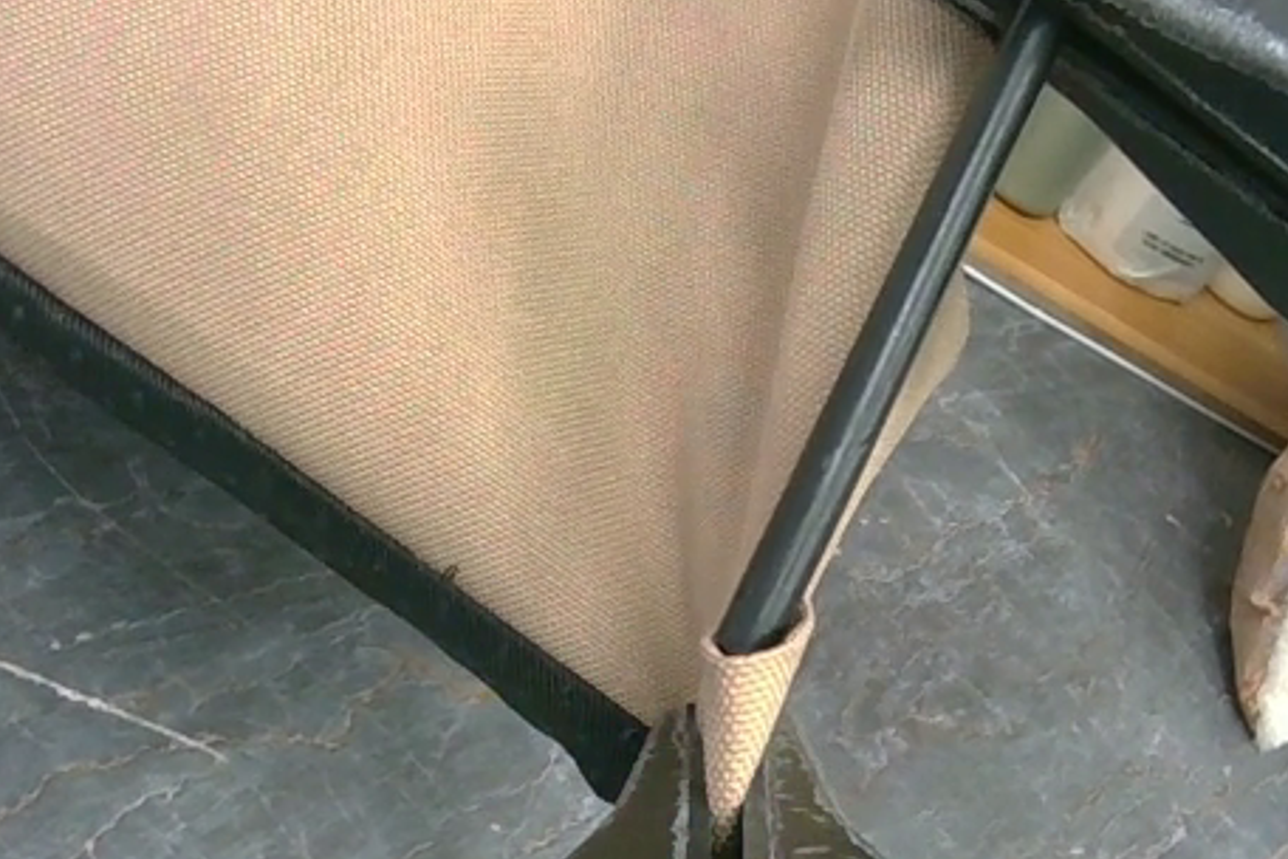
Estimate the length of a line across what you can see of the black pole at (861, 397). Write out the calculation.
Actual span ≈ 7.0 cm
Opposite edges: (744, 654), (1044, 1)
Span in the image = √((1044 − 744)² + (654 − 1)²) = 719 px
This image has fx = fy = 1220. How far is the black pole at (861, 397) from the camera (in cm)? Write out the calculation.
Depth = focal length × actual span ÷ span in the image = 1220 × 7.0 ÷ 719 = 11.9 cm
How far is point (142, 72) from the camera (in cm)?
14.8
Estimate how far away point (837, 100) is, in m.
0.127
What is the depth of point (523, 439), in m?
0.146
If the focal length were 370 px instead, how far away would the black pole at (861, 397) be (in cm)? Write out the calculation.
Depth = focal length × actual span ÷ span in the image = 370 × 7.0 ÷ 719 = 3.6 cm
